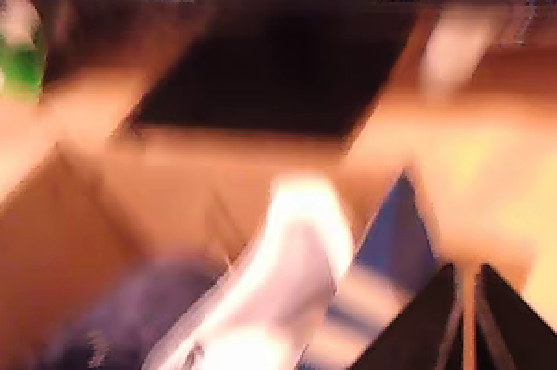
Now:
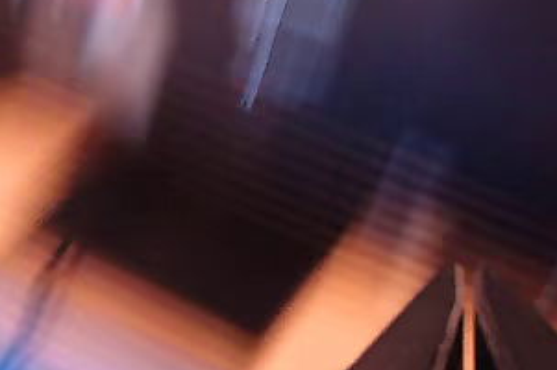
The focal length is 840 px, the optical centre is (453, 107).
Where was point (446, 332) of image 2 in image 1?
on the gripper
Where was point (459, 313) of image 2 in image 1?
on the gripper
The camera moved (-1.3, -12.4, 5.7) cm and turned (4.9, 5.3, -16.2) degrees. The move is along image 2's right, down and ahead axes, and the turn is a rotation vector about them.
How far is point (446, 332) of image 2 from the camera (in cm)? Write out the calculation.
Same point in image 1: it moves with the camera, so can't triangulate
Estimated depth ≈ 10.5 cm
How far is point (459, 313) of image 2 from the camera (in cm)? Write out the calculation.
Same point in image 1: it moves with the camera, so can't triangulate
Estimated depth ≈ 11.2 cm
